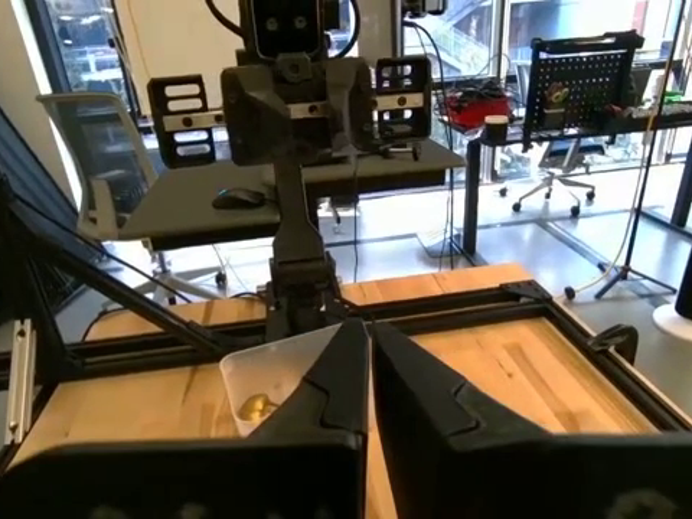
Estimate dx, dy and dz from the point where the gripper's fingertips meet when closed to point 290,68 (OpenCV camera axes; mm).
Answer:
(-45, -145, 198)

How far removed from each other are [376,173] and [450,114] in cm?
183.8

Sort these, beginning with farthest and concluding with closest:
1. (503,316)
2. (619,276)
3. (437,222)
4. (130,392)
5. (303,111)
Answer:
1. (437,222)
2. (619,276)
3. (503,316)
4. (130,392)
5. (303,111)

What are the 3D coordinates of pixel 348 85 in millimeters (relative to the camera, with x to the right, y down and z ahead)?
(1, -105, 283)

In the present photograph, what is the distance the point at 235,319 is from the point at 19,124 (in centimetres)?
291.0

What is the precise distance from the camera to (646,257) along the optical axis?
2.708 meters

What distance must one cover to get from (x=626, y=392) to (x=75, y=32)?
3.627 metres

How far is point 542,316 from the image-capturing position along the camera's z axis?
2.380ft

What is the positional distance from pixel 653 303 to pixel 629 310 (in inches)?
5.89

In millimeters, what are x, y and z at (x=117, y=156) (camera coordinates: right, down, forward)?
(-1045, -472, 2098)

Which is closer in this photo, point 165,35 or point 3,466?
point 3,466

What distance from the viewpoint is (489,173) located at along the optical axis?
143.43 inches

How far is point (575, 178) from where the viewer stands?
3615 mm

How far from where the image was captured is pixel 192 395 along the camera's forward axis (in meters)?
0.609

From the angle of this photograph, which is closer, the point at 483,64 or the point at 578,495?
the point at 578,495

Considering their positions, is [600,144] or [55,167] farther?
[600,144]

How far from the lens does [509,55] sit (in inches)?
134.97

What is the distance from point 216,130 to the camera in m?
0.320

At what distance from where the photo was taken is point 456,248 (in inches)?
114.90

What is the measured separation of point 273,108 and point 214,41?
9.618ft

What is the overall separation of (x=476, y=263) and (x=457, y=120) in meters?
0.822

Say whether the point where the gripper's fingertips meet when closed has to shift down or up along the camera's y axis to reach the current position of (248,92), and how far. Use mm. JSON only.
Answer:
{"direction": "up", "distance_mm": 115}

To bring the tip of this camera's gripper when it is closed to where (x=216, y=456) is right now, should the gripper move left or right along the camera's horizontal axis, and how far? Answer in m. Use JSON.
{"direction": "left", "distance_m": 0.017}

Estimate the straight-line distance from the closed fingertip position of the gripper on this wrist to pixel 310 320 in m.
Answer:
0.551

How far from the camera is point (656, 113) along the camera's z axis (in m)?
2.238

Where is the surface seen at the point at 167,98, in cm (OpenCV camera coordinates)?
(-11.8, -10.6, 30.4)

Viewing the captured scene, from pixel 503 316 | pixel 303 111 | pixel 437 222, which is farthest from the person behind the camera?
pixel 437 222
